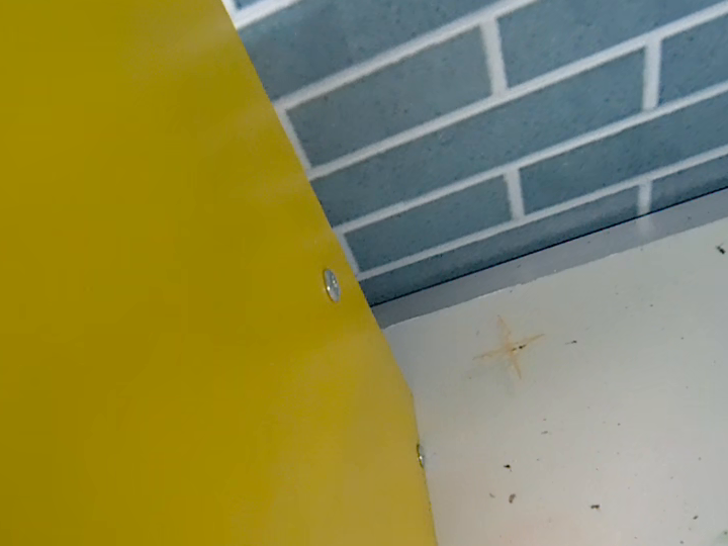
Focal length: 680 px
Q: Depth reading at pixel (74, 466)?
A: Close to 7.1 centimeters.
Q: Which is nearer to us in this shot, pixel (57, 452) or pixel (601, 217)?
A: Pixel (57, 452), it seems.
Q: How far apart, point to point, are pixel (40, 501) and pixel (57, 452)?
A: I'd say 0.6 centimeters.
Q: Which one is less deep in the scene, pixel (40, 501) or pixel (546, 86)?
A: Looks like pixel (40, 501).
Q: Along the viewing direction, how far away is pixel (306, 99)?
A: Somewhere near 31.4 centimeters.
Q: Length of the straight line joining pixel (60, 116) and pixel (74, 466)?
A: That's roughly 4.6 centimeters.
